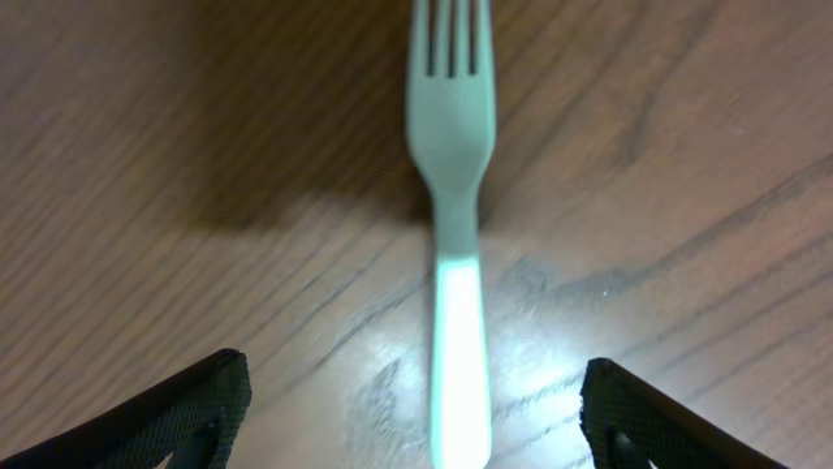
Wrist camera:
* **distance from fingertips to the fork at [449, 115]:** 3 in
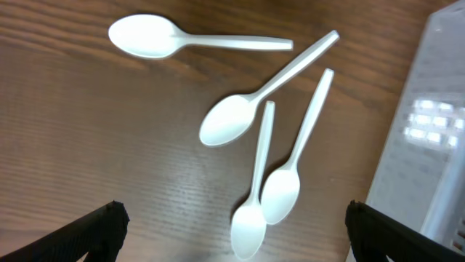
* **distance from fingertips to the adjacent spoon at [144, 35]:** 7 in
